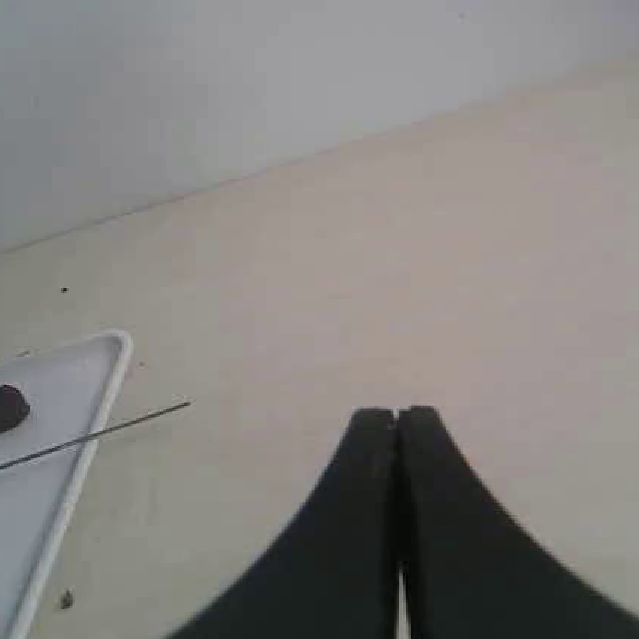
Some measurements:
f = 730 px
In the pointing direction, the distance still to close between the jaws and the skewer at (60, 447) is 25 centimetres.
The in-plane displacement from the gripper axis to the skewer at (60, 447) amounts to 18 centimetres to the left and 17 centimetres down.
